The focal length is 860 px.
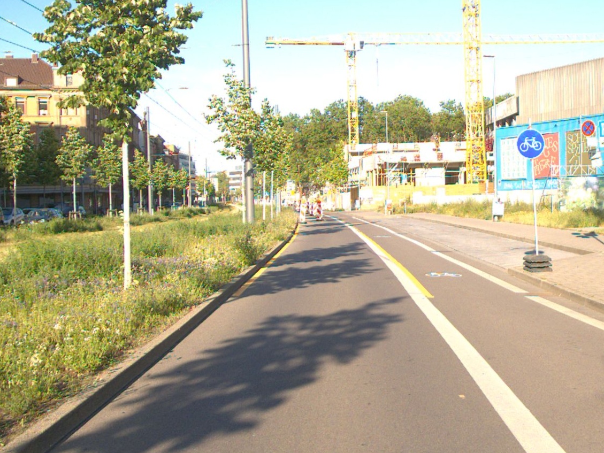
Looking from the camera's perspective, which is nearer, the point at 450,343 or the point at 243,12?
the point at 450,343

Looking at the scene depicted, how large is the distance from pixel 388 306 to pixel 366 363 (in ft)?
14.2

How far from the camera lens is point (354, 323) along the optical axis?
10766 millimetres

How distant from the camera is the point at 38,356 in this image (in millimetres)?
7107

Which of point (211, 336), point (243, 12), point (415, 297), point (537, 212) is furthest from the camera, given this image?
point (537, 212)

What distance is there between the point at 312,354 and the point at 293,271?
9735 mm

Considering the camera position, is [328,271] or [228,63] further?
[228,63]

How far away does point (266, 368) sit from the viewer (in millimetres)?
7915

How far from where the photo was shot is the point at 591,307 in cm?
1238

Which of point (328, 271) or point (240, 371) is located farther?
point (328, 271)

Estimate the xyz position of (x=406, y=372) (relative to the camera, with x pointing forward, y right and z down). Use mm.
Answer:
(7664, 932, 1237)

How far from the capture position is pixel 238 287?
15131mm

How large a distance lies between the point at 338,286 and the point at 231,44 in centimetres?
2127

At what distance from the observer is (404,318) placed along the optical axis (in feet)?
36.7

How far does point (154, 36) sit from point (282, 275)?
599 centimetres

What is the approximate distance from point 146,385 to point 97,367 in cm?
53

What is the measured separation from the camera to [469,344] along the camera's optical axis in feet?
29.9

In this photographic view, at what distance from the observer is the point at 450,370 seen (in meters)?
7.86

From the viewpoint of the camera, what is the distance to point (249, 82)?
34.8 m

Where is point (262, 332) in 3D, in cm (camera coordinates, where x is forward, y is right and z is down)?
(1003, -45, 116)

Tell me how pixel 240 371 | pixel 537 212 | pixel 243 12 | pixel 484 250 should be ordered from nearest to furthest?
1. pixel 240 371
2. pixel 484 250
3. pixel 243 12
4. pixel 537 212

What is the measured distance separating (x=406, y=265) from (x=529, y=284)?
4.70 metres

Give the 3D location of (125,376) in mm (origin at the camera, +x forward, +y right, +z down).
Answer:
(7315, -1450, 1180)
